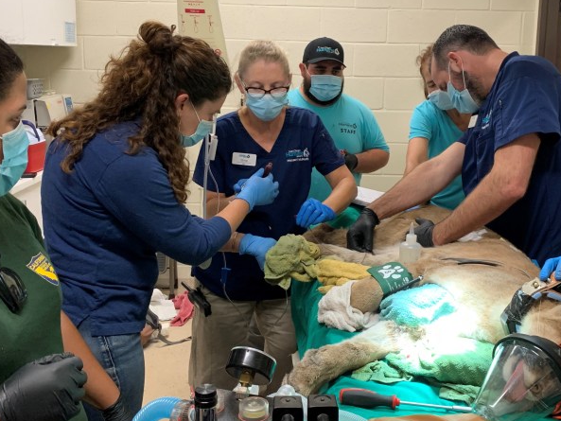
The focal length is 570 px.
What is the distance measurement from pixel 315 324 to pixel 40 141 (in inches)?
32.5

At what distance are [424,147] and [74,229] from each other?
6.21ft

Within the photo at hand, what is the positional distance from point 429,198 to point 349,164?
2.24 feet

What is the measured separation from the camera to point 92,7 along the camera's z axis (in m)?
3.75

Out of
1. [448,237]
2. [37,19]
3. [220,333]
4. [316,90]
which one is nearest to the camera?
[448,237]

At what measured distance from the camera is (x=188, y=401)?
2.73ft

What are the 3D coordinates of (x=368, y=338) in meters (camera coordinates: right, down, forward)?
(0.21, 0.30, 1.34)

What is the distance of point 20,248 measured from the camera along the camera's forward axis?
1.14 meters

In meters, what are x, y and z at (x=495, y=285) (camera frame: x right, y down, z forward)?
(0.55, 0.19, 1.44)

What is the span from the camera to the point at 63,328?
4.45 feet

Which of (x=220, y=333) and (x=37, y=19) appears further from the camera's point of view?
(x=37, y=19)

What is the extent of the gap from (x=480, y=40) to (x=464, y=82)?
150 mm

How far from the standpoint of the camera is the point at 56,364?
968 mm

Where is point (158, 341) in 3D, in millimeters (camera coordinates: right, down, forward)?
(-713, 765, 3498)

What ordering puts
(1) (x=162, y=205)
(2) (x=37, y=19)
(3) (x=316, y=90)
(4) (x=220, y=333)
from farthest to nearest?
(2) (x=37, y=19) → (3) (x=316, y=90) → (4) (x=220, y=333) → (1) (x=162, y=205)

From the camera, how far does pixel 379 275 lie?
1.53 metres

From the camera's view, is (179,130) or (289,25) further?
(289,25)

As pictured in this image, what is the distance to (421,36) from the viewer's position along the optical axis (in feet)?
12.1

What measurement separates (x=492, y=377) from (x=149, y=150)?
95 cm

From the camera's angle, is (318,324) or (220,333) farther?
(220,333)

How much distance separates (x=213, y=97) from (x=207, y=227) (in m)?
0.37

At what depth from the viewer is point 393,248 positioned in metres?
1.98

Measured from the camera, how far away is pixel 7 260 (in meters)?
1.09
